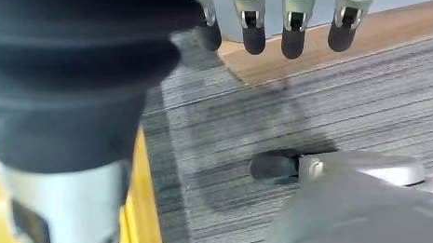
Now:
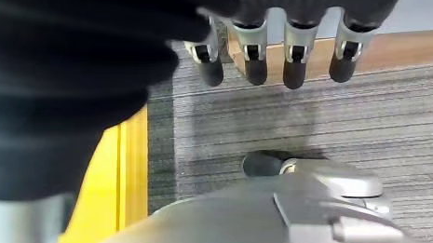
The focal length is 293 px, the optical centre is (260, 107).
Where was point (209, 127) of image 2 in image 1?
[209, 134]
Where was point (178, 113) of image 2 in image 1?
[173, 125]
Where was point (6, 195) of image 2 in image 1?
moved
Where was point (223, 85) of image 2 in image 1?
[216, 89]
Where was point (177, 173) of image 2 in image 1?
[183, 187]
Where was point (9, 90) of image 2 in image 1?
on the gripper
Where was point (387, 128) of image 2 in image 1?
[390, 109]
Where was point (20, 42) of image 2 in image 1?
on the gripper
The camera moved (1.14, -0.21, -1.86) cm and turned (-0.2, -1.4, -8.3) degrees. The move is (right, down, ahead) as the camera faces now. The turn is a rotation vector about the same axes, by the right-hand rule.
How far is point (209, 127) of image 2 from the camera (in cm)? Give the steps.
Match in image 1: (209, 134)
Lens distortion: small
Corrected for the turn = (209, 134) rotated by (0.2, 1.4, 8.3) degrees = (213, 126)
Parallax in x = 213 − 209 = 4 px, too small to triangulate
Depth ≈ 63.2 cm
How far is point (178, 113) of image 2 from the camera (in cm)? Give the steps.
Match in image 1: (173, 125)
Lens distortion: small
Corrected for the turn = (173, 125) rotated by (0.2, 1.4, 8.3) degrees = (179, 112)
Parallax in x = 179 − 178 = 1 px, too small to triangulate
Depth ≈ 64.9 cm
